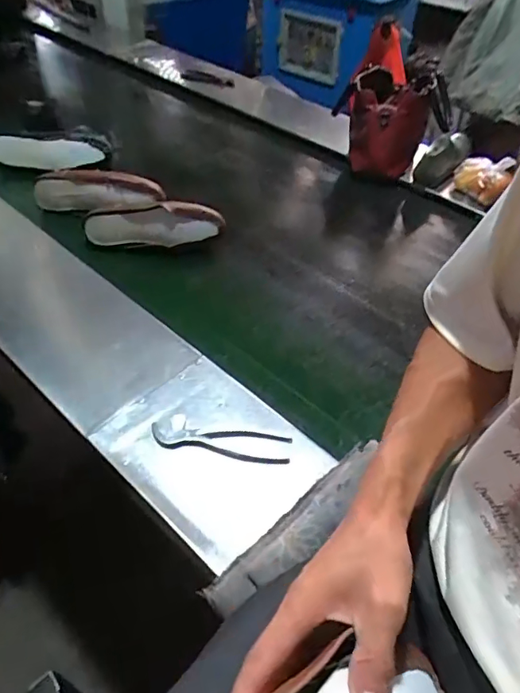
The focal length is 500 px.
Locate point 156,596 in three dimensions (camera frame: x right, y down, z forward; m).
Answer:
(-0.230, 0.553, 1.110)

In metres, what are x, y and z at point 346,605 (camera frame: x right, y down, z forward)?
(0.055, 0.165, 0.320)

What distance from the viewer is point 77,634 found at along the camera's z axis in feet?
3.41

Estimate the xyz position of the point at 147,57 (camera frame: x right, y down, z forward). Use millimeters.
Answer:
(-477, -1226, 2127)

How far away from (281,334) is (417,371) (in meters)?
0.48

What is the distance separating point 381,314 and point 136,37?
180.0cm

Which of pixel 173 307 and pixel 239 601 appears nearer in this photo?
pixel 239 601

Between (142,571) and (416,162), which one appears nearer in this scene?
(142,571)

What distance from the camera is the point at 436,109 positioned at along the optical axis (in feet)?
4.29

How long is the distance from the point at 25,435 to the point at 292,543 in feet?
2.53

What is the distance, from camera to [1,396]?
1.14 metres

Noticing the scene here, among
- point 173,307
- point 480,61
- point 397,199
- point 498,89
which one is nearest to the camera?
point 173,307

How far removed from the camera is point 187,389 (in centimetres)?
76.5

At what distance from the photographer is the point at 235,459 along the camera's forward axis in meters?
0.69

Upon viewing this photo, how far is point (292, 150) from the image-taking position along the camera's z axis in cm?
149.4

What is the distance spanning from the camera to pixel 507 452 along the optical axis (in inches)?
13.29

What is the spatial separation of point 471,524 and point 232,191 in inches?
47.08

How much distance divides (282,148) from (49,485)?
109.7cm

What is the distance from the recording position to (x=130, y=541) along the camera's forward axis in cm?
111.4

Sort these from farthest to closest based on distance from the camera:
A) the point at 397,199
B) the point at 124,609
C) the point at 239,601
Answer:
the point at 397,199 → the point at 124,609 → the point at 239,601

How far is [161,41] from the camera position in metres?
2.20

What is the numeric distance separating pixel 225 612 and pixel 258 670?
0.824ft

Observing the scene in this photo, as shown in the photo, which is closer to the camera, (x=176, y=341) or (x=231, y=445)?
(x=231, y=445)
